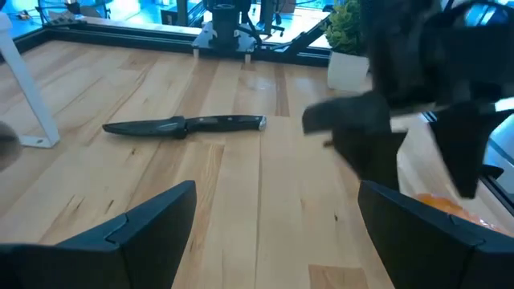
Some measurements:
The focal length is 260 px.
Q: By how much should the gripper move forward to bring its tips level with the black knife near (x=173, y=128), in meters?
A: 0.209 m
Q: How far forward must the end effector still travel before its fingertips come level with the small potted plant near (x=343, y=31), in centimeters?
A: 35.5 cm
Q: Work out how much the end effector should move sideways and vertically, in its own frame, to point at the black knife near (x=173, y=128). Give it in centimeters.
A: Left: 11.4 cm, then down: 3.1 cm
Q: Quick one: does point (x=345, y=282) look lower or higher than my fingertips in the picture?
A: Lower
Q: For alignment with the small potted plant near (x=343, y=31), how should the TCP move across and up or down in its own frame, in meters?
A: Right: 0.123 m, then up: 0.087 m
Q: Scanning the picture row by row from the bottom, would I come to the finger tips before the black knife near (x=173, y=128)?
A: Yes
